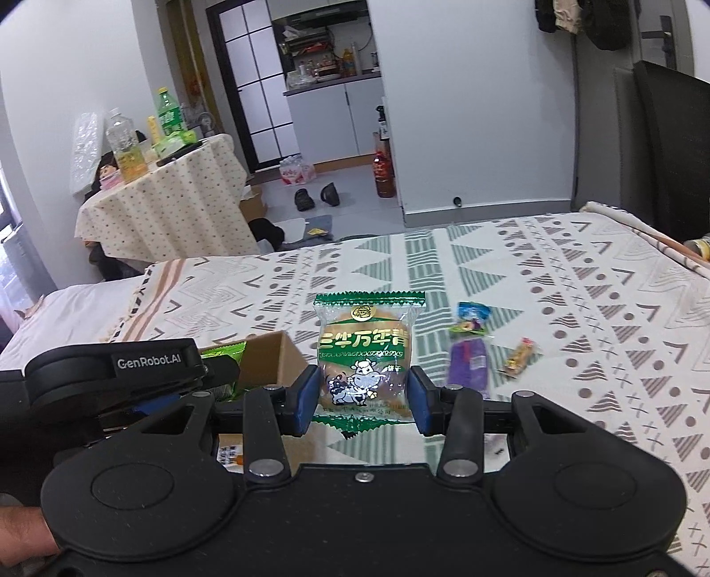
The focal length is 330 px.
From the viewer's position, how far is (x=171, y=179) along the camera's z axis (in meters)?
0.751

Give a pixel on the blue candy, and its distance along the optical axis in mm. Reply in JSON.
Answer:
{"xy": [472, 313], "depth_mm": 406}

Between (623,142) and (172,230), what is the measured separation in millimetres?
1159

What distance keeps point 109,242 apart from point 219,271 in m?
0.418

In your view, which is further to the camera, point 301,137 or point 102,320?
point 301,137

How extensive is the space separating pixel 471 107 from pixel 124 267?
1.743 m

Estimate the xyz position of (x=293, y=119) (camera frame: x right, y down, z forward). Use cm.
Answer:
(-58.0, -142.0, 243.5)

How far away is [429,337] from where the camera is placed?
429 mm

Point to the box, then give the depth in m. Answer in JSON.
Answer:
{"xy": [270, 360], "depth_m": 0.339}

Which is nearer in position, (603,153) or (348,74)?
(603,153)

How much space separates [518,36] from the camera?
102.5 cm

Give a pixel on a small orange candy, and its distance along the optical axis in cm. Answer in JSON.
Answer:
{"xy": [520, 357], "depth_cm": 34.8}

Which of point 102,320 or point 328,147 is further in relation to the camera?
point 328,147

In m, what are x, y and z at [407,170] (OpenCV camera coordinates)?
(0.212, -0.599, 1.559)

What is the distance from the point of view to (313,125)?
2470mm

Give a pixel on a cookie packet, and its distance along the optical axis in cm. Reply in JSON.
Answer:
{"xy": [367, 355], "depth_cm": 13.8}

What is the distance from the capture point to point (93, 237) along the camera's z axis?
29.63 inches

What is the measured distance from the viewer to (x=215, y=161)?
85.9cm

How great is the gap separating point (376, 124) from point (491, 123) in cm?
133.0

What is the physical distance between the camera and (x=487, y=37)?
1064 mm

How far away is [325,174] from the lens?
259.1cm

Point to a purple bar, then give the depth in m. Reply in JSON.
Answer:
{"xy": [467, 366], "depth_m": 0.334}
